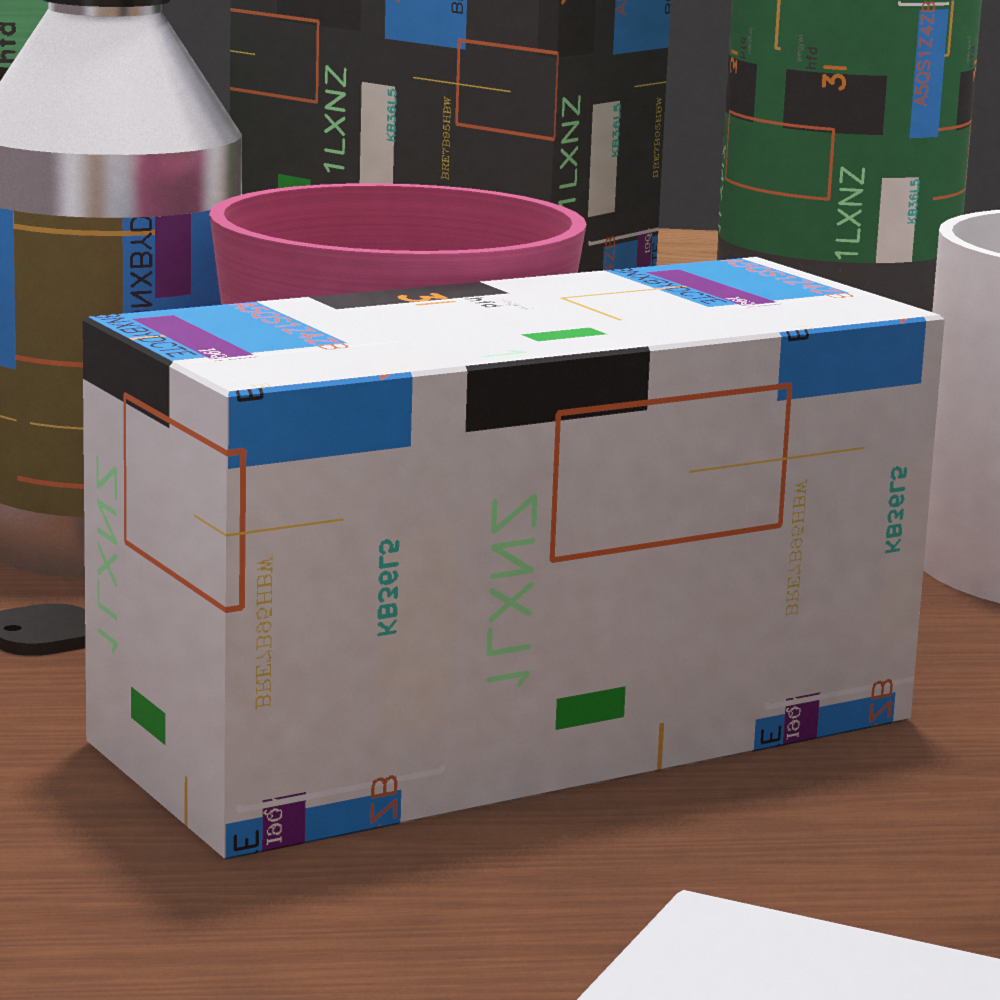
Relative to the camera, the box near (496,538) sits at a depth of 493 millimetres.
In camera coordinates, the key near (42,629) has a depth of 587 millimetres.
The direct distance between the box near (496,538) and the key near (42,629) works out to 139 millimetres.
Point (239,294) sits 569 millimetres from the camera.
The range from the camera to point (957,886) is 482 millimetres.
In this image, the depth of point (156,717) is roughly 499 millimetres.
